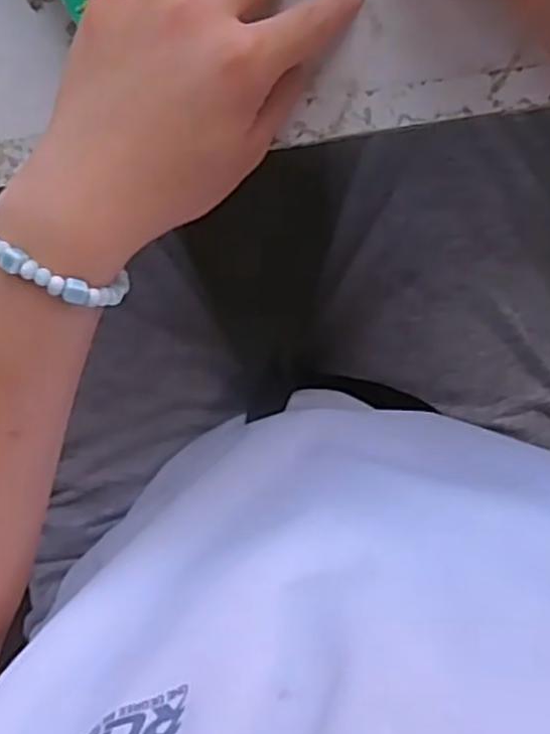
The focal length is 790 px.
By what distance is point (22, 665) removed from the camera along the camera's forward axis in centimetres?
31.0

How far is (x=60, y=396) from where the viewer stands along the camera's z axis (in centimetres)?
33.1

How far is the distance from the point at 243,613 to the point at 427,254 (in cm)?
28.1

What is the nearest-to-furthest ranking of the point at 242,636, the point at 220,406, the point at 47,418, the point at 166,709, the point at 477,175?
the point at 166,709
the point at 242,636
the point at 47,418
the point at 477,175
the point at 220,406

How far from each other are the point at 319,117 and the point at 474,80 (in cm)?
6.9

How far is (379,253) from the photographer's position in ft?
1.683

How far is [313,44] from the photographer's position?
30.2 centimetres

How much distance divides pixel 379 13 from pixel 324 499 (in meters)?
0.220

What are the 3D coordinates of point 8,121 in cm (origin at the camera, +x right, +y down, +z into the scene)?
(-11.7, -10.8, 33.5)

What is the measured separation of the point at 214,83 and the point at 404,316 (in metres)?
0.267

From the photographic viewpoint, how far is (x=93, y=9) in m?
0.296

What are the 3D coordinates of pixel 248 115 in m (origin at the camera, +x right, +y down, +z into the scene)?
(-0.010, -0.094, 0.289)

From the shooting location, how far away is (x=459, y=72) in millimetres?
341

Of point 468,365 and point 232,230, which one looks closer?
point 468,365

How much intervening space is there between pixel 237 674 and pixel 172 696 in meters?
0.022

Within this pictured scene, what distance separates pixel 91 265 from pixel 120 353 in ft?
0.692

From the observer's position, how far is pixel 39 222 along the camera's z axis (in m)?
0.287

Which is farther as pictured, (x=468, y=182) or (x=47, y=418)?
(x=468, y=182)

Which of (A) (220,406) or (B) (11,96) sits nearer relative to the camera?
(B) (11,96)

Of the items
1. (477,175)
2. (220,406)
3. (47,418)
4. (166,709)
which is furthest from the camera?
(220,406)

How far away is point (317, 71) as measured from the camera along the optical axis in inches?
13.32

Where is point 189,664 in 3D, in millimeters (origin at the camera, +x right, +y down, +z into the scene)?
(-29, 99, 270)

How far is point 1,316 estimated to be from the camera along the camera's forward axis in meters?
0.291
